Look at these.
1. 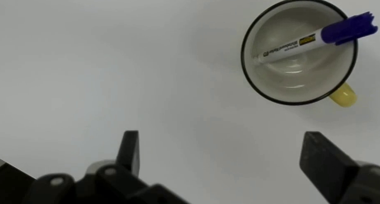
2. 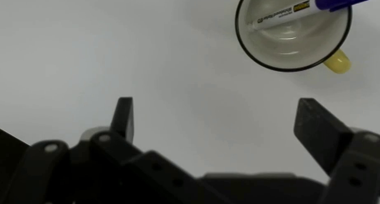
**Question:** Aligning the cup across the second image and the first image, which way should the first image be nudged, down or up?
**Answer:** up

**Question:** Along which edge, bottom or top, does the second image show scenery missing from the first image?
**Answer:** bottom

